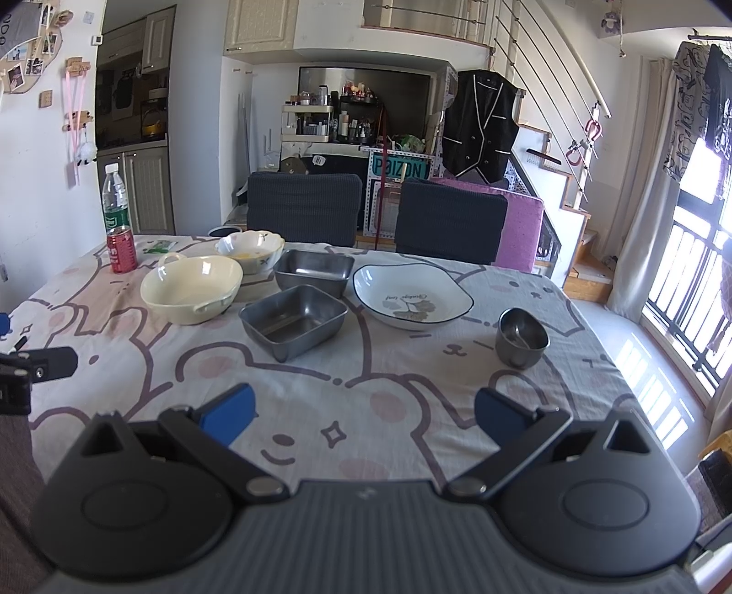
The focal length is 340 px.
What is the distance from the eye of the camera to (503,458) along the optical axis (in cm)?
6.4

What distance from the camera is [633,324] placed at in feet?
7.09

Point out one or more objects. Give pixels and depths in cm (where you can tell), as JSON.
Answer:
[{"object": "red can", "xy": [121, 249], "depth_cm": 58.0}, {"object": "small round steel bowl", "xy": [521, 337]}, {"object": "cream two-handled bowl", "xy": [192, 288], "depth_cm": 55.6}, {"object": "white dark-rimmed plate", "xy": [411, 295], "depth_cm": 63.0}, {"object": "water bottle", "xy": [115, 197]}, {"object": "small flower-patterned bowl", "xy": [249, 250]}]

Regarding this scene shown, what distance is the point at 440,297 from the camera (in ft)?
2.07

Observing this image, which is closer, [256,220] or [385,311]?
[385,311]

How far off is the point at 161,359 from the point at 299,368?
20.1 centimetres

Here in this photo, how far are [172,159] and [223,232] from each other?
705 mm

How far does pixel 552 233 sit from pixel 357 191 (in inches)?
68.55

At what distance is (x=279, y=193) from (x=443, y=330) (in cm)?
79.5

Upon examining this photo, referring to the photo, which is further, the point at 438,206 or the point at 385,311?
the point at 438,206

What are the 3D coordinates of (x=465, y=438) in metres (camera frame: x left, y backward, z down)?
(-0.114, -0.359, 0.147)

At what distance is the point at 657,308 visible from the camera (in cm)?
205.6

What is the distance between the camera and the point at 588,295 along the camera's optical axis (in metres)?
2.37

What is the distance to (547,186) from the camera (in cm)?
197.7

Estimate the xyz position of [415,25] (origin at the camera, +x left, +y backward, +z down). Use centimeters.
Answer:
(-36.7, -187.2, -213.9)

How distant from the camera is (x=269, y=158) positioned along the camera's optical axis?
2.48 meters

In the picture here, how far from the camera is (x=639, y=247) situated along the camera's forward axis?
2041 millimetres

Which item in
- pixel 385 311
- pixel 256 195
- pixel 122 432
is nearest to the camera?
pixel 122 432
